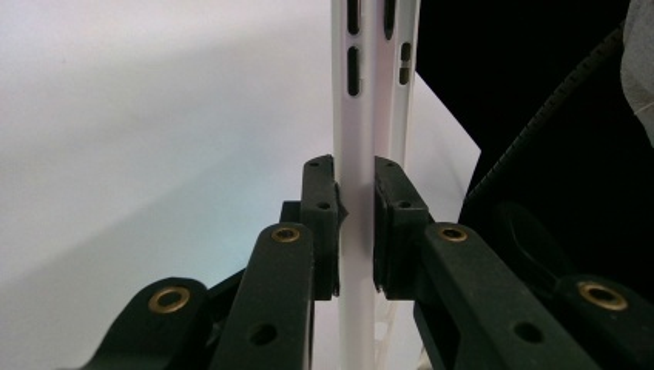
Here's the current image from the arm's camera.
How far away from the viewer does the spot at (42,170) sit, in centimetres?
Looking through the camera, the spot at (42,170) is about 14 cm away.
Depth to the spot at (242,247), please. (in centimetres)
In camera coordinates, the spot at (242,247) has a depth of 18 cm.
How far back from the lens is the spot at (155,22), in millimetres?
Measured from the camera, the spot at (155,22) is 213 mm away.
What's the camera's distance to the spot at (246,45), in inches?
The range from the camera to the spot at (246,45) is 10 in.
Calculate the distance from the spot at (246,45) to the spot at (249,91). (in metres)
A string stretched from the spot at (246,45) to the spot at (249,91) would measure 0.05 m.
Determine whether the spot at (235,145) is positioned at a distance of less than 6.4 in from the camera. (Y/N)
N.
